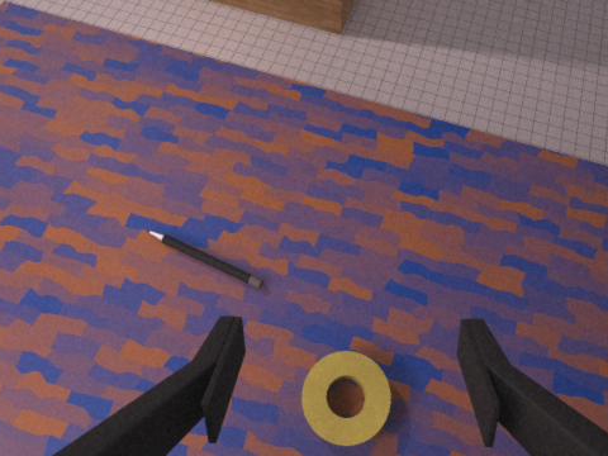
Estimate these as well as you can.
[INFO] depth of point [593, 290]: 40.5 centimetres
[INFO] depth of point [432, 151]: 47.7 centimetres
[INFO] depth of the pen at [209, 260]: 42.7 centimetres
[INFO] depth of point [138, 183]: 47.6 centimetres
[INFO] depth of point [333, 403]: 37.7 centimetres
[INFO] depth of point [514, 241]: 42.9 centimetres
